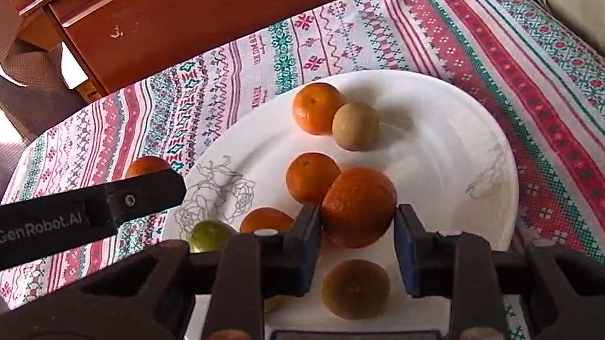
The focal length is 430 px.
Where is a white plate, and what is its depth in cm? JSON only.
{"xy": [441, 100], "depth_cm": 25.1}
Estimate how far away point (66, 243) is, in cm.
11.3
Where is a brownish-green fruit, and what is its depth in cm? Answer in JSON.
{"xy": [355, 290], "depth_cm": 16.3}
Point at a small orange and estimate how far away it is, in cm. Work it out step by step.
Pixel: (317, 108)
Endpoints: (305, 131), (327, 83)
Size in the image = √((327 − 305)² + (131 − 83)²) = 53 px
Physical size ≈ 3.3 cm
Distance from the camera = focal length × physical size / size in the image = 430 × 3.3 / 53 = 26.8 cm
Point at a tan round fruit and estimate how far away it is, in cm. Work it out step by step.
Pixel: (355, 126)
Endpoints: (355, 102), (355, 151)
Size in the image = 151 − 102 = 49 px
Physical size ≈ 2.8 cm
Distance from the camera = focal length × physical size / size in the image = 430 × 2.8 / 49 = 24.6 cm
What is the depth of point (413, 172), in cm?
23.0
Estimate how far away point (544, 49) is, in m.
0.260
